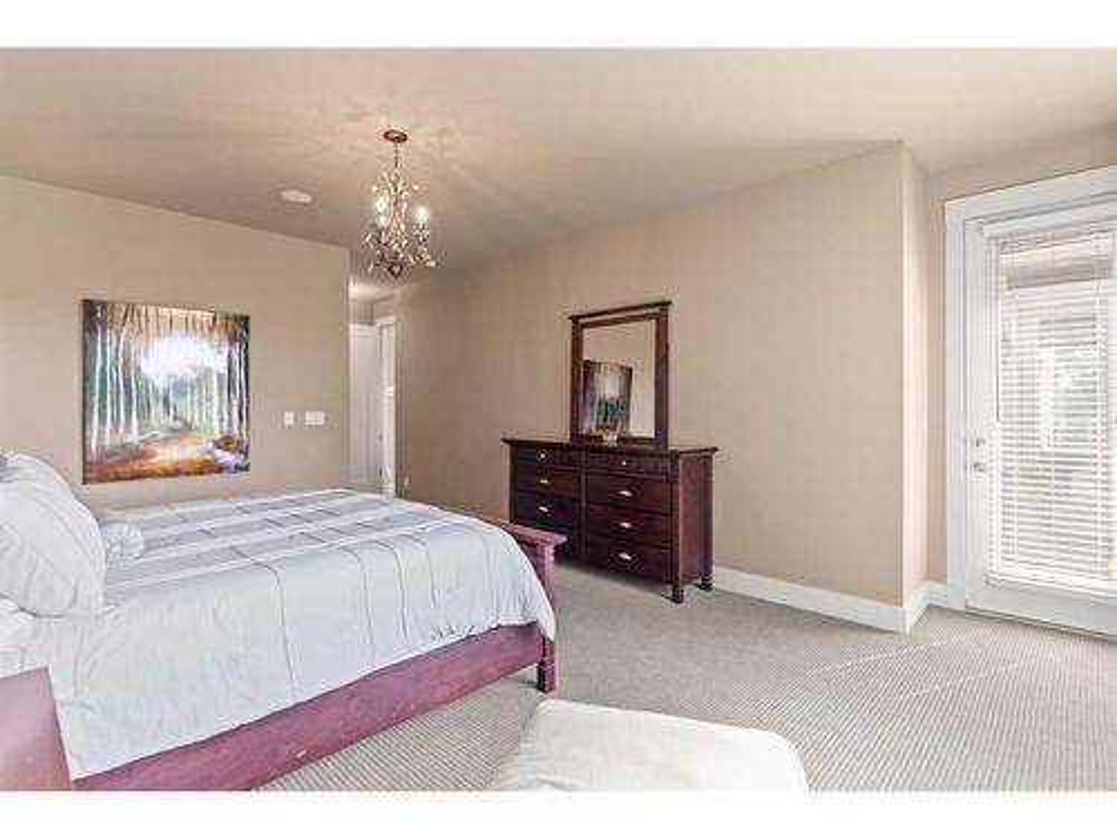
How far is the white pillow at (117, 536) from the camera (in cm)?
194.8
